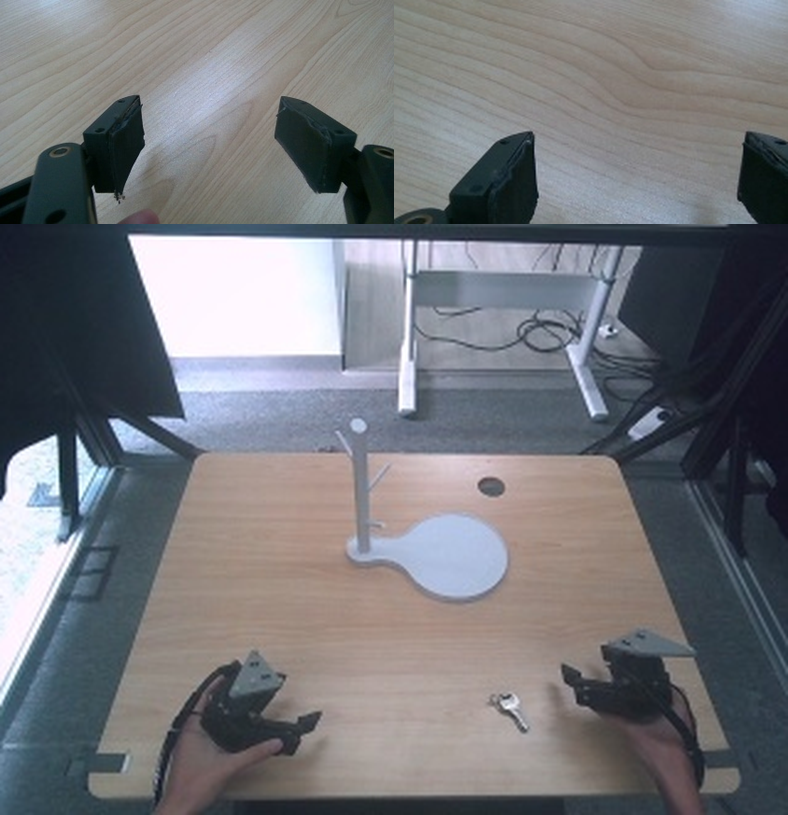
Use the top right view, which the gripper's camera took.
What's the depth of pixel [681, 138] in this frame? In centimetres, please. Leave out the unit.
13.5

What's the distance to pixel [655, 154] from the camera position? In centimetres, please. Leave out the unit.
13.1

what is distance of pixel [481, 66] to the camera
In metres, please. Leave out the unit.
0.164

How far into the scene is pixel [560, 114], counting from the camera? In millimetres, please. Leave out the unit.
146

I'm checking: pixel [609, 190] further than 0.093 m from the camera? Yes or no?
yes

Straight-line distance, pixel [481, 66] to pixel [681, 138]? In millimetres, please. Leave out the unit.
102

